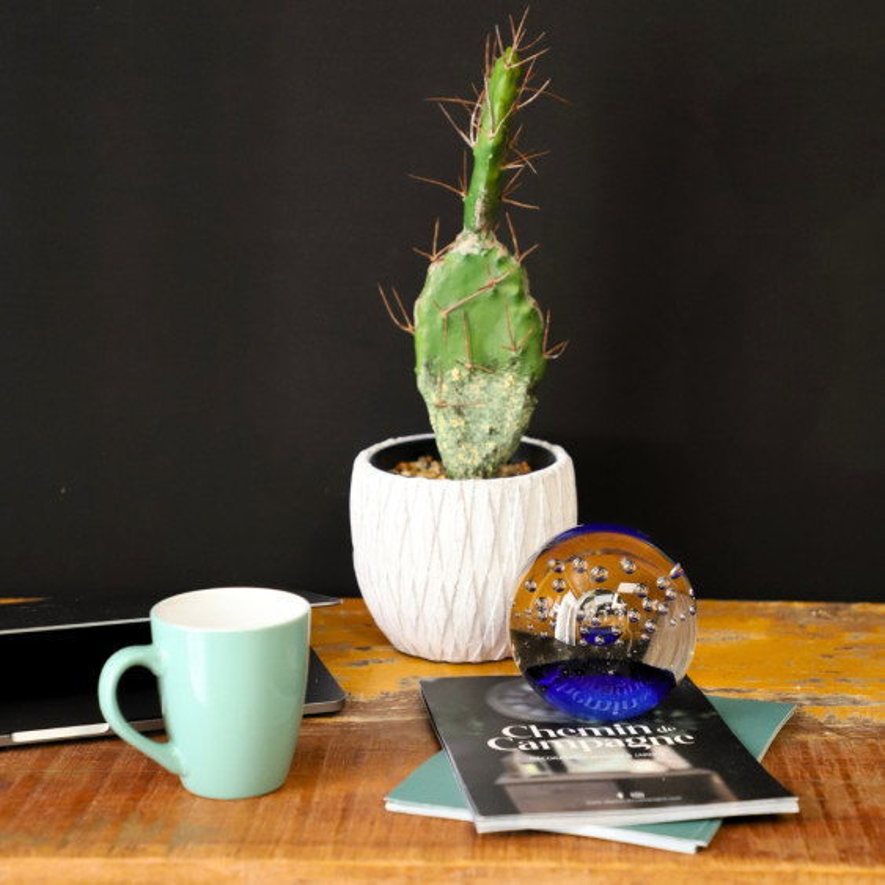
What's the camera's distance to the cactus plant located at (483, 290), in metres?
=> About 1.049 metres.
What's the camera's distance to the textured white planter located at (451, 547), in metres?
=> About 1.054 metres.
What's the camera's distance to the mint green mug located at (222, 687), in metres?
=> About 0.888 metres.
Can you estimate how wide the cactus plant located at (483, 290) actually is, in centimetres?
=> About 8.9 centimetres.
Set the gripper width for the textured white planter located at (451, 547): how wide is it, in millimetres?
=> About 147 millimetres.
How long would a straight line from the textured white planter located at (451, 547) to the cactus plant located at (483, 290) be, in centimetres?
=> About 15.2 centimetres.
